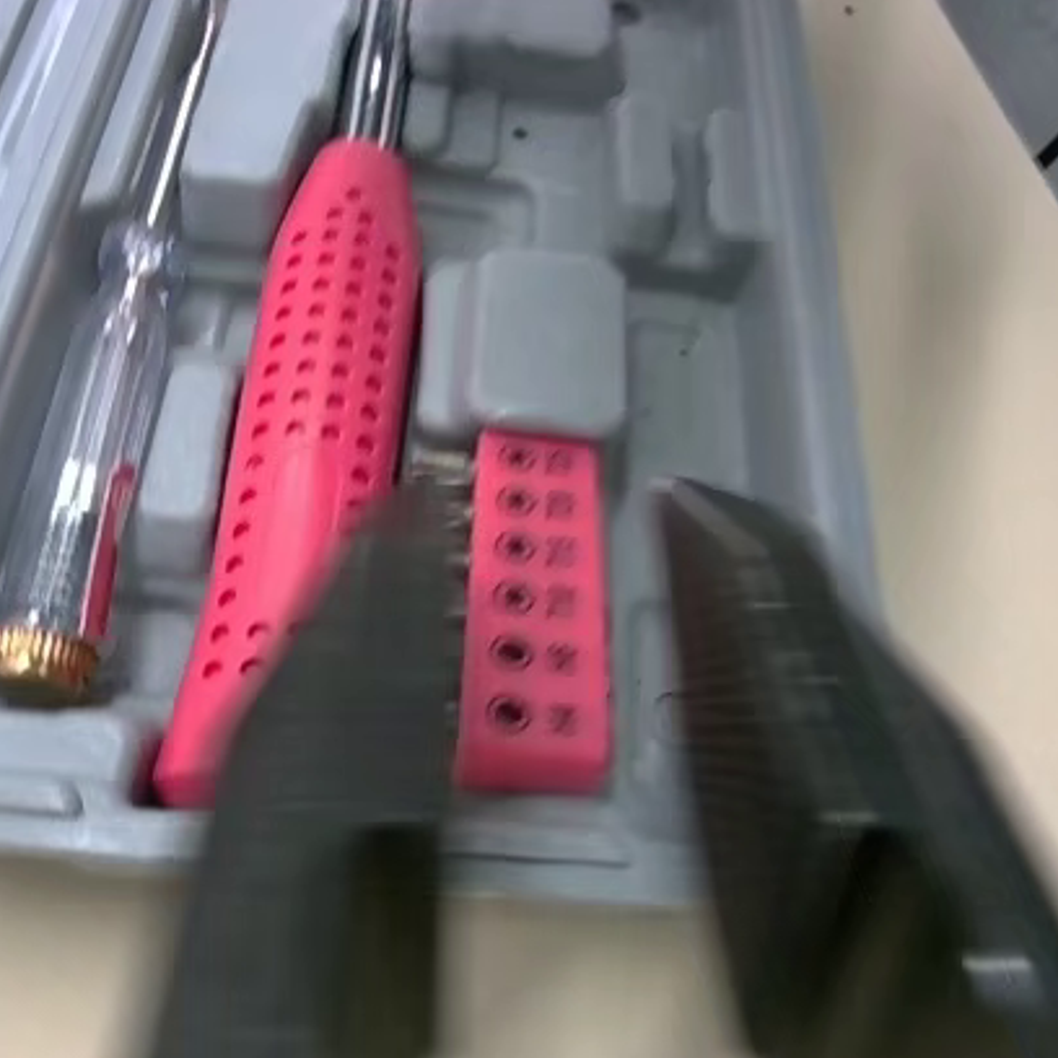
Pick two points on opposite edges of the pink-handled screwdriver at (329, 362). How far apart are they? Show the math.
Physical size ≈ 2.1 cm
Edges: (252, 346), (407, 380)
Apparent size = sqrt((407 - 252)^2 + (380 - 346)^2) = 159 px
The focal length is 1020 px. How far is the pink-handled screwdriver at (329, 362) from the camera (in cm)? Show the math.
Distance = focal length * physical size / apparent size = 1020 * 2.1 / 159 = 13.5 cm
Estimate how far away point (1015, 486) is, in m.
0.176
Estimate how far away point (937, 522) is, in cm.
17.0
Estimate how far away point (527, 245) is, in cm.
16.3
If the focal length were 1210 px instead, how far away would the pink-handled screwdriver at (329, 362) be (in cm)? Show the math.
Distance = focal length * physical size / apparent size = 1210 * 2.1 / 159 = 16.0 cm
